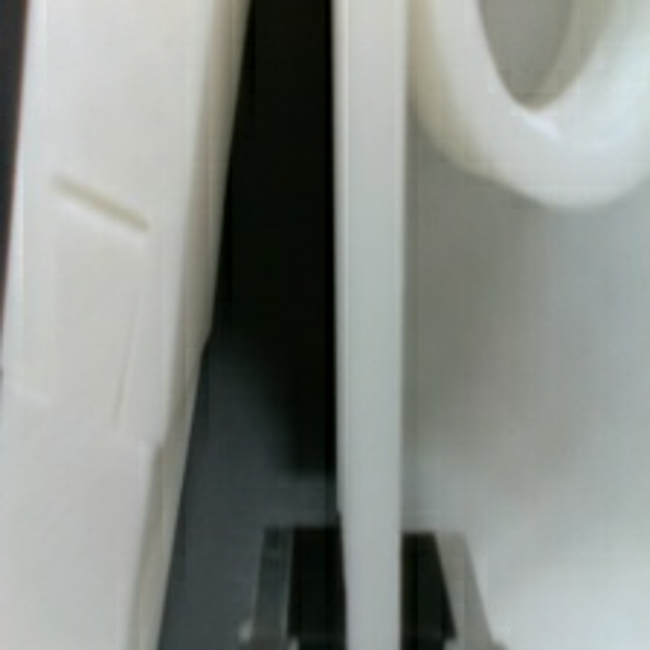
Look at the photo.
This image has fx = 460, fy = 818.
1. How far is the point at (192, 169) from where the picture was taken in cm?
5.8 cm
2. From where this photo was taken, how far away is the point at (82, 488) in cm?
6.3 cm
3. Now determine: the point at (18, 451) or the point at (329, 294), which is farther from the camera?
the point at (329, 294)
